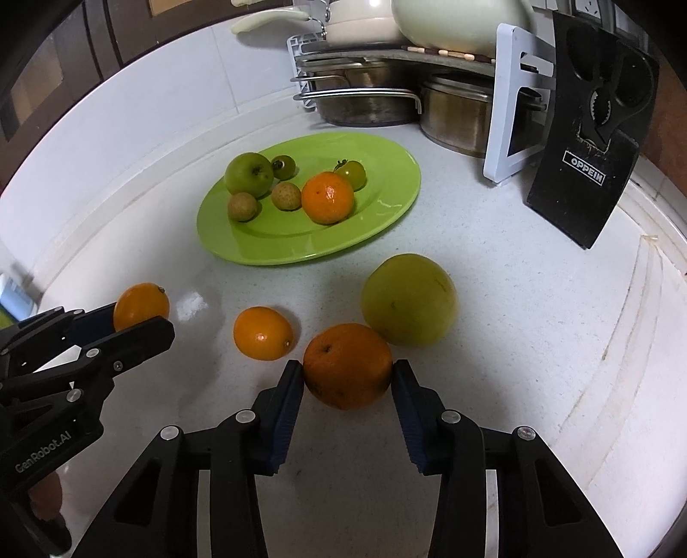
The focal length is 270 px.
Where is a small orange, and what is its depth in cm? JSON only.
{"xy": [263, 332], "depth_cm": 13.7}
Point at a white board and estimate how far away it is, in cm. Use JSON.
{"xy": [503, 107], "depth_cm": 14.5}
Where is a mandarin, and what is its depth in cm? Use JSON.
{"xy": [327, 198], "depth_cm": 18.5}
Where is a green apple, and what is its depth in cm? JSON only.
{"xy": [249, 173], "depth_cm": 21.8}
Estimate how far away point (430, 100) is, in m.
0.247
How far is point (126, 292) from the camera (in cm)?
10.7
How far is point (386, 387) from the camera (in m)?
0.112
